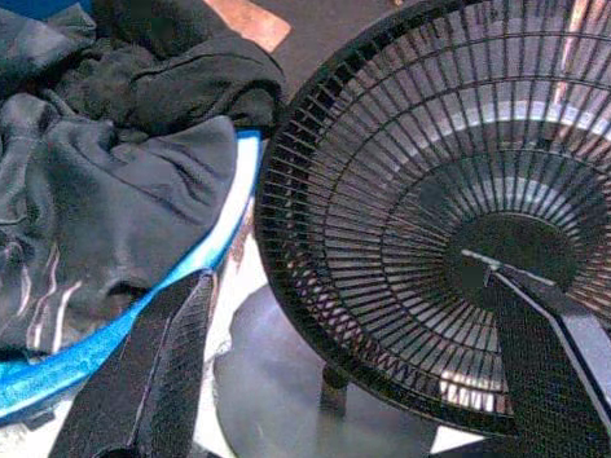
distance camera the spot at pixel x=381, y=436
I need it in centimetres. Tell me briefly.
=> The z-distance from the camera to the spot at pixel x=381, y=436 is 71.2cm.
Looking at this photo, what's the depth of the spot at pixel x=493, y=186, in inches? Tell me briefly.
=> The camera is separated from the spot at pixel x=493, y=186 by 11.1in.
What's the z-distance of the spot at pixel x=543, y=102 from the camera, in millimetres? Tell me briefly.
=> The spot at pixel x=543, y=102 appears at a camera distance of 255mm.
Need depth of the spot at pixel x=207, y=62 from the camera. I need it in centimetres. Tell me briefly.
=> From the viewpoint of this photo, the spot at pixel x=207, y=62 is 25.6cm away.
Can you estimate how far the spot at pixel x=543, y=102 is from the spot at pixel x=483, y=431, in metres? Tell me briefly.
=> The spot at pixel x=483, y=431 and the spot at pixel x=543, y=102 sit about 0.241m from each other.
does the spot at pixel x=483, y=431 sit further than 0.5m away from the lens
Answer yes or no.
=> no
